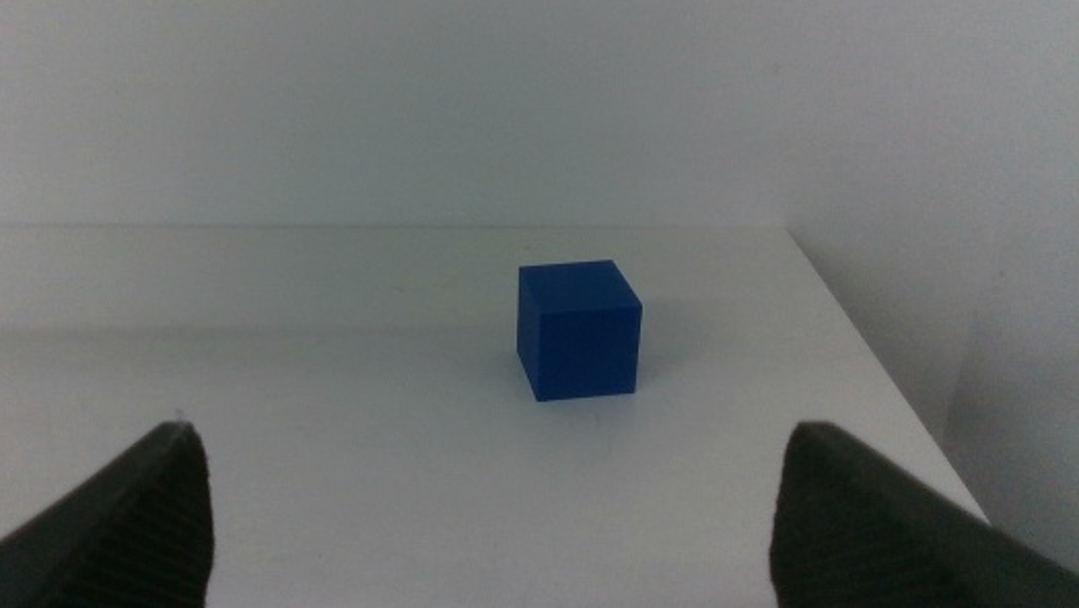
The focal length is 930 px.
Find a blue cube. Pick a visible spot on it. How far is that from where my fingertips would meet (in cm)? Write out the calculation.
Where the fingertips would meet: pixel (488, 501), depth ≈ 11.9 cm
Blue cube: pixel (579, 306), depth ≈ 43.9 cm
Ahead = object depth − fingertip depth = 43.9 − 11.9 = 32.0 cm
Right of the fingertips ≈ 6.3 cm
Down from the fingertips ≈ -0.6 cm
Distance = √(ahead² + right² + down²) = √(32.0² + 6.3² + (-0.6)²) = 32.6 cm
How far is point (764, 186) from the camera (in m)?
0.632
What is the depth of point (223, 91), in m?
0.615
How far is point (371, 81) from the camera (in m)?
0.608
